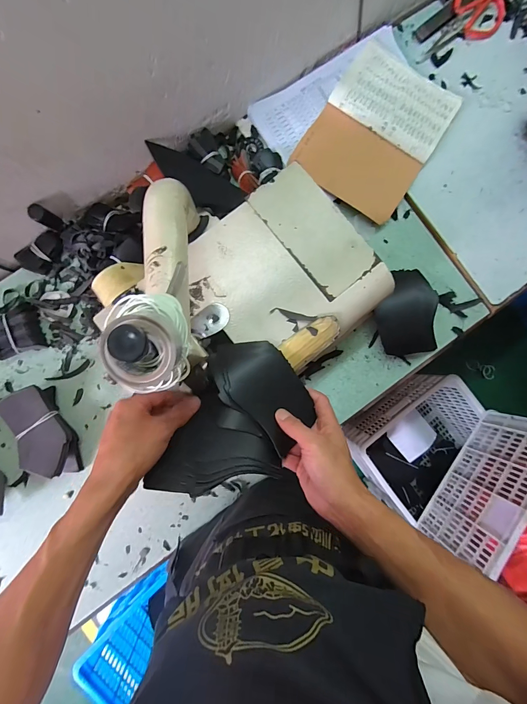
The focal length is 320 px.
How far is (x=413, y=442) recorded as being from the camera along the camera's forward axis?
1194 millimetres

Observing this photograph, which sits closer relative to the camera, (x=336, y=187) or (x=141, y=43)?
(x=141, y=43)

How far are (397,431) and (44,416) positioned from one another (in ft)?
3.739

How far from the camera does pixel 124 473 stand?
0.298 m

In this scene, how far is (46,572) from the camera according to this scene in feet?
0.859

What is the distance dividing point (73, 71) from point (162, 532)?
621 millimetres

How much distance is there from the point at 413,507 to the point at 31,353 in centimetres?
129.2

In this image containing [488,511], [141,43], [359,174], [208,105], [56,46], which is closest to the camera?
[56,46]

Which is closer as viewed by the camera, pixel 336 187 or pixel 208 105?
pixel 208 105

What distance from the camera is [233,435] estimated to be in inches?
15.73

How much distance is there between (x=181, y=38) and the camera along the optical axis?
0.378 m

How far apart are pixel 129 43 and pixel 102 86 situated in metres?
0.054

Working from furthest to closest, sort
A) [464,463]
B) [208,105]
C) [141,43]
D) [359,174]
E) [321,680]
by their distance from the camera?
1. [464,463]
2. [359,174]
3. [208,105]
4. [141,43]
5. [321,680]

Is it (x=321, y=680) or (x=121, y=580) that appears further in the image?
(x=121, y=580)

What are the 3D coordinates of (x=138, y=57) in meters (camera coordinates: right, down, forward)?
(-0.146, -0.345, 0.365)

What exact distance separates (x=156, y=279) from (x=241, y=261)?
0.492 feet

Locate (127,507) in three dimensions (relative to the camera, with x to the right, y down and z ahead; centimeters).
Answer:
(-22.0, 25.1, 51.8)

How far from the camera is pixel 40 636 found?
0.845 feet

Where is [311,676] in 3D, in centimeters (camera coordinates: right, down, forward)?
(2.9, 19.8, 19.8)

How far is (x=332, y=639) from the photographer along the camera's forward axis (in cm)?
22.2

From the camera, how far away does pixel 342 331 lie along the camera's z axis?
42.7 centimetres

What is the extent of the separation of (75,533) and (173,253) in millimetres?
262

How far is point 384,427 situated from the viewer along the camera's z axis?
1.029 meters
